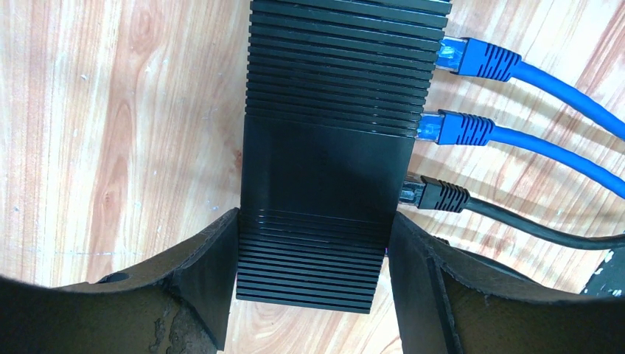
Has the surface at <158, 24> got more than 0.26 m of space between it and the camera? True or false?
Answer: False.
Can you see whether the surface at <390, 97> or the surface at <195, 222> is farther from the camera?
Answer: The surface at <195, 222>.
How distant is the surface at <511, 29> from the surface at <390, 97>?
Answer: 0.076 m.
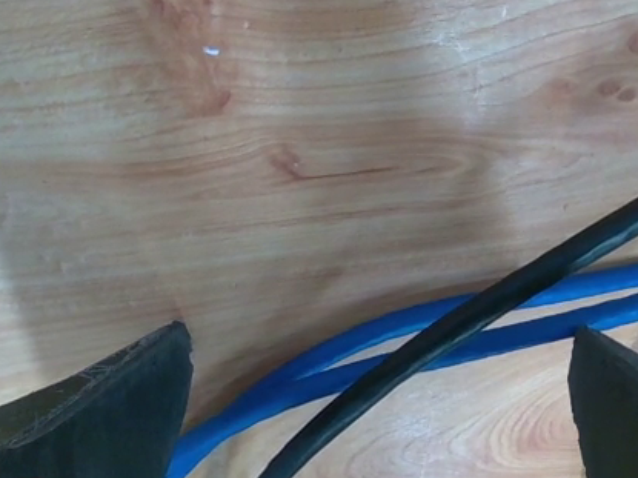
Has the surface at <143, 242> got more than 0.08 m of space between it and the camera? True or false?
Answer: True.
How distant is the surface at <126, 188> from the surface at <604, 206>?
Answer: 0.108 m.
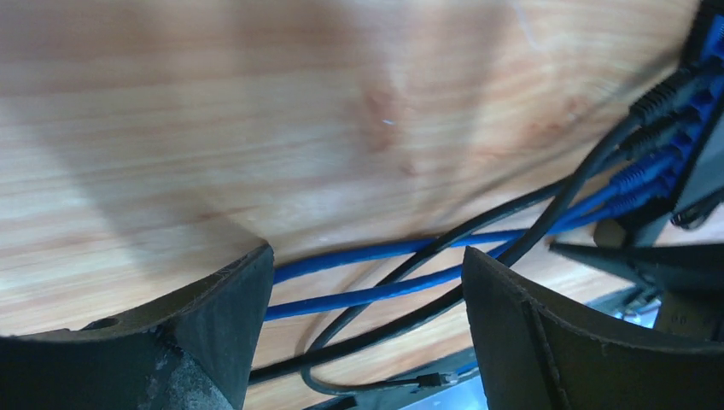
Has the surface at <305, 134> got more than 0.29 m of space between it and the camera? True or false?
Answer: False.
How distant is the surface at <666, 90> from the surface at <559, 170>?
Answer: 0.055 m.
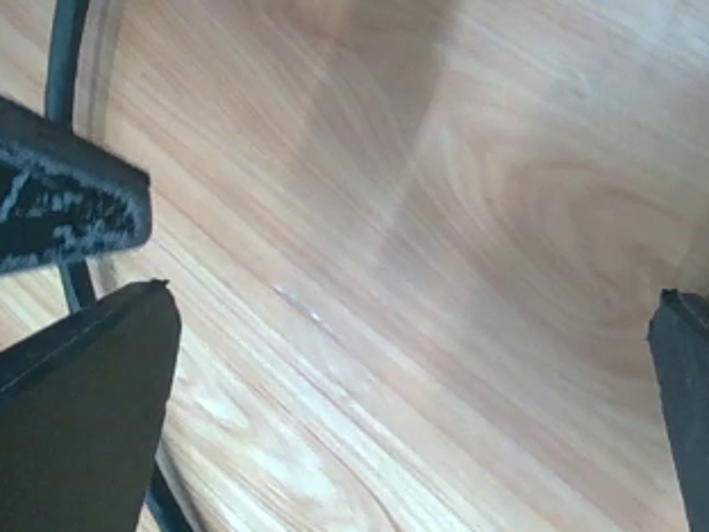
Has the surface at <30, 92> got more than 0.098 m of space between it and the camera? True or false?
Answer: True.
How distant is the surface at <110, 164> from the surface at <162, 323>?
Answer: 0.024 m.
